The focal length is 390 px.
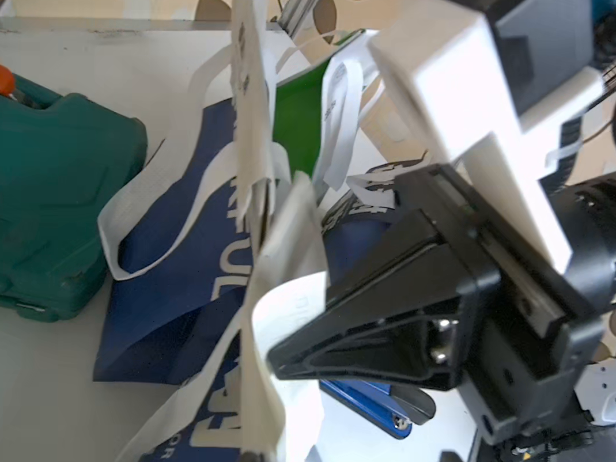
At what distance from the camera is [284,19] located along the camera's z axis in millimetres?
835

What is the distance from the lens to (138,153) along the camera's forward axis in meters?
0.388

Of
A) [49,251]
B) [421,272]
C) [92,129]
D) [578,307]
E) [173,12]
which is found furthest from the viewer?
[173,12]

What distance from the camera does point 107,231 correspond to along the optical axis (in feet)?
1.064

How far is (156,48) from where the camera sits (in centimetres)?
57.1

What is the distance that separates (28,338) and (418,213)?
309 mm

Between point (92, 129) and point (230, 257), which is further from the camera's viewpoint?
point (92, 129)

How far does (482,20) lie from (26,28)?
54.7cm

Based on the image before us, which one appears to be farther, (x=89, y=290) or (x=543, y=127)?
(x=89, y=290)

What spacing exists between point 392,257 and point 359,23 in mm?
750

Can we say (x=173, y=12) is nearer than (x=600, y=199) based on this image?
No

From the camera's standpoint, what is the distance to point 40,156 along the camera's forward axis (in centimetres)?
33.5

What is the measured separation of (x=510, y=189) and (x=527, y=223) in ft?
0.055

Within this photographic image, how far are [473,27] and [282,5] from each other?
0.825 m

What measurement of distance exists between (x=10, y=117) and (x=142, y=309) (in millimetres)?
188

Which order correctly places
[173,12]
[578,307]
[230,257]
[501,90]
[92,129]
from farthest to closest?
[173,12]
[92,129]
[230,257]
[578,307]
[501,90]

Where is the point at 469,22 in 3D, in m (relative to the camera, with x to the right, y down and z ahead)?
(0.037, -0.044, 0.085)

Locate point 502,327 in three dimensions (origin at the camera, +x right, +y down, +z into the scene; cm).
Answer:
(7.5, 3.5, 13.8)

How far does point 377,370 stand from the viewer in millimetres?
161

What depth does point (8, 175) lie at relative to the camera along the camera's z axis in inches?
12.39

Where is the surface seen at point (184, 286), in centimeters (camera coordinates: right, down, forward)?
(-7.8, 3.4, 25.9)

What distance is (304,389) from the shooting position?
0.175 meters

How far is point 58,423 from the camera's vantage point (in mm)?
295
